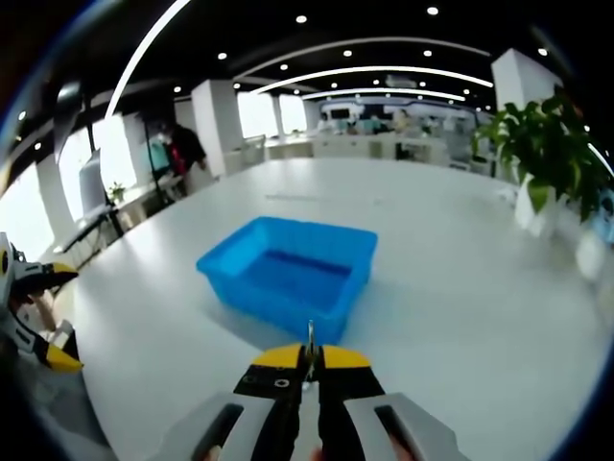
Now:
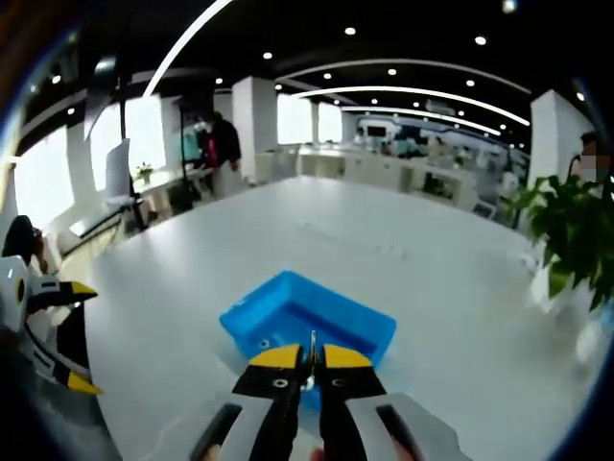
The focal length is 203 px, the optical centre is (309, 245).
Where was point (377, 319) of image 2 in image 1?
[359, 239]
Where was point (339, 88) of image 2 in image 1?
[297, 78]
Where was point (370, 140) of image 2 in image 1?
[335, 123]
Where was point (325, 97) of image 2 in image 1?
[285, 89]
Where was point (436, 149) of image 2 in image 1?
[403, 121]
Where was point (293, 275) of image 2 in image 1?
[268, 219]
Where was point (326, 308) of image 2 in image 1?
[306, 245]
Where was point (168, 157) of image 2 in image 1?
[138, 172]
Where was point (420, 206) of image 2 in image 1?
[392, 167]
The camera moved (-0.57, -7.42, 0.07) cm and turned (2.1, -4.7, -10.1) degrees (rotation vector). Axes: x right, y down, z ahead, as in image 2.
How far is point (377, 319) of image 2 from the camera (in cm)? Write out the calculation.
In image 1: (359, 239)
Lens distortion: too large to triangulate
Depth ≈ 21.9 cm
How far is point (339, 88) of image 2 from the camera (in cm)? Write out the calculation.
In image 1: (297, 78)
Lens distortion: too large to triangulate
Depth ≈ 343.2 cm
